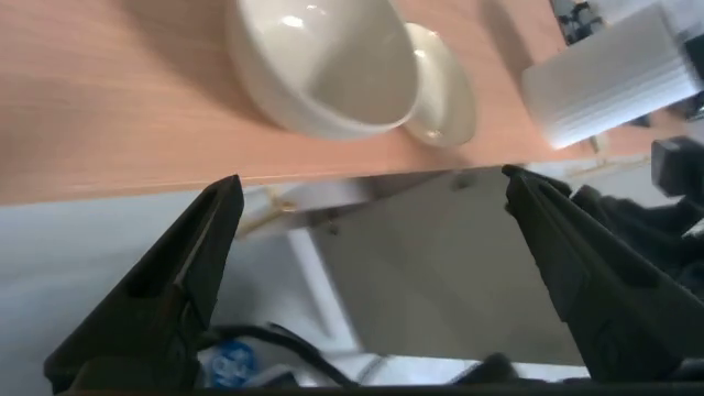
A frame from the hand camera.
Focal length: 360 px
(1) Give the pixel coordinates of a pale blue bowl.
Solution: I can't spot any pale blue bowl.
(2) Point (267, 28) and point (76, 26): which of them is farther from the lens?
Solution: Point (267, 28) is the more distant one.
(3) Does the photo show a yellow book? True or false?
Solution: False
